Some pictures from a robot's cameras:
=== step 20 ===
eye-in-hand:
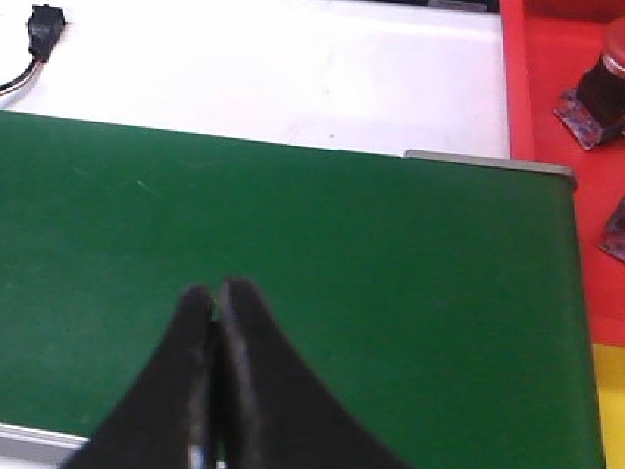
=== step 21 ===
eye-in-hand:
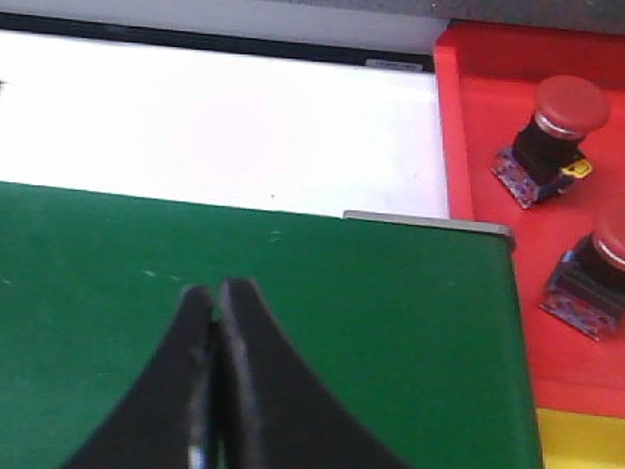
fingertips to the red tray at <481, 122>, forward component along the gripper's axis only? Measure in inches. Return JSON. {"answer_in": 13.5}
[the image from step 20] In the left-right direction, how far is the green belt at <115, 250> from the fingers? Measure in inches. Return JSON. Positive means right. {"right_in": -1.9}
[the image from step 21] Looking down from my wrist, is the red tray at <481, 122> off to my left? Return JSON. {"answer": false}
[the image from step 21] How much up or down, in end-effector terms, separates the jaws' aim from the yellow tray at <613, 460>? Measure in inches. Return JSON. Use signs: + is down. {"down_in": 7.1}
